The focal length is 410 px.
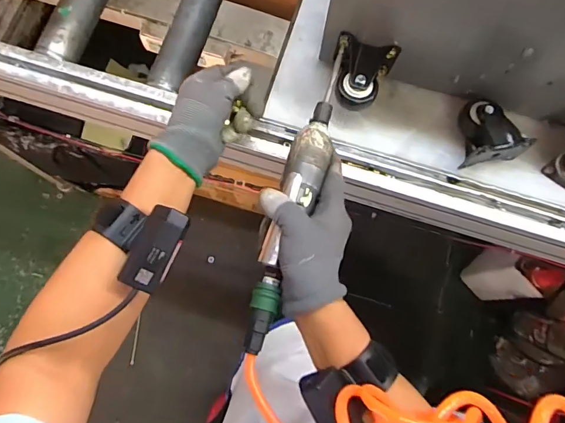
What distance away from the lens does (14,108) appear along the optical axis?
33.34 inches

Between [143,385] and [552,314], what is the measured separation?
1049 mm

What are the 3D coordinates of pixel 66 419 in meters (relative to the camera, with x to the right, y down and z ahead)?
(-0.156, 0.151, 0.301)

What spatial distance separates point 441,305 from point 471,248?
0.194 m

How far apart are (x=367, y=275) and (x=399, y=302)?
12.3 cm

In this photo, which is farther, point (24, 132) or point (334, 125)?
point (24, 132)

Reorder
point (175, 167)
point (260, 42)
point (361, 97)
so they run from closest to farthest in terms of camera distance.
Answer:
1. point (175, 167)
2. point (361, 97)
3. point (260, 42)

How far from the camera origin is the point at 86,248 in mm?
347

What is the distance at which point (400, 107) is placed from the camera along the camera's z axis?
499mm

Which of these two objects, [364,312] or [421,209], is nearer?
[421,209]

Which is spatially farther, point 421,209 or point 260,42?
point 260,42

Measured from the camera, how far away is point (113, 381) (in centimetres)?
110.7

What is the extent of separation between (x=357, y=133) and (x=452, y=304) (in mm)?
939

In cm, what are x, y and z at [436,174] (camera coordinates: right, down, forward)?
(18.0, -4.4, 48.6)

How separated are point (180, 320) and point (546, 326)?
0.943 meters

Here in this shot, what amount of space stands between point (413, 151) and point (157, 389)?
100.6 cm

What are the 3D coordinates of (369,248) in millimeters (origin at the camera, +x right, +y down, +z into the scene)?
(271, 115, 1292)

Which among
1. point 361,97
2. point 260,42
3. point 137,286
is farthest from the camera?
point 260,42

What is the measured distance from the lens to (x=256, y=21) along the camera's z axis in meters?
0.819

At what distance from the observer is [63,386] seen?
11.91 inches

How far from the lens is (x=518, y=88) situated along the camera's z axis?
47.1 cm

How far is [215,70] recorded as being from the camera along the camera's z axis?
441 mm

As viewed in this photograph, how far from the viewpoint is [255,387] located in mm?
352
